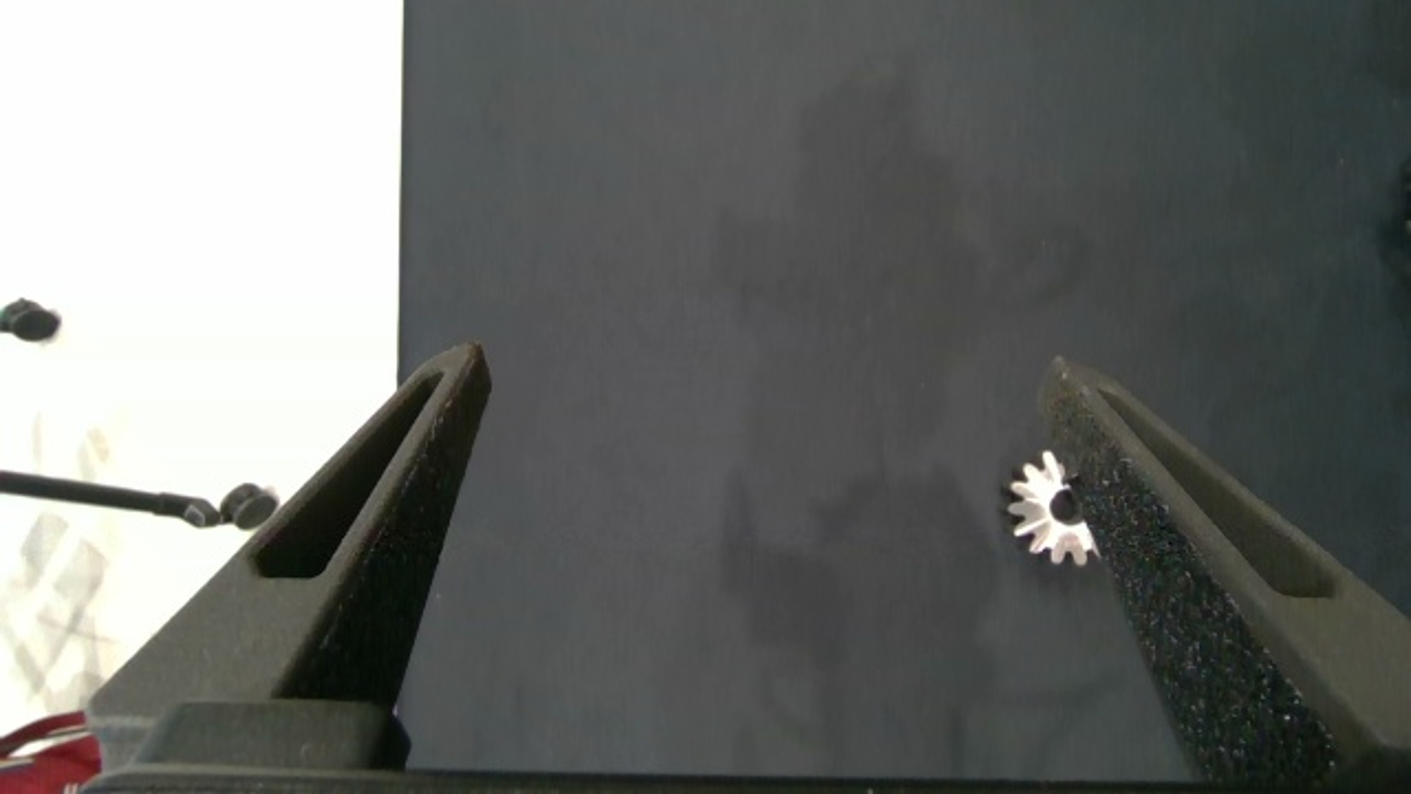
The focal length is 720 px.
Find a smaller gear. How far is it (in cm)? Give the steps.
Location: (1046, 506)
Opposite edges: (1024, 467), (1063, 558)
Apparent size = √((1063 - 1024)² + (558 - 467)²) = 99 px
Physical size ≈ 4.3 cm
Distance from the camera = focal length · physical size / apparent size = 720 · 4.3 / 99 = 31.3 cm
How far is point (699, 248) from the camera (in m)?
0.40
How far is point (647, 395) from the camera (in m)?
0.40
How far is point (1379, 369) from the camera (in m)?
0.32
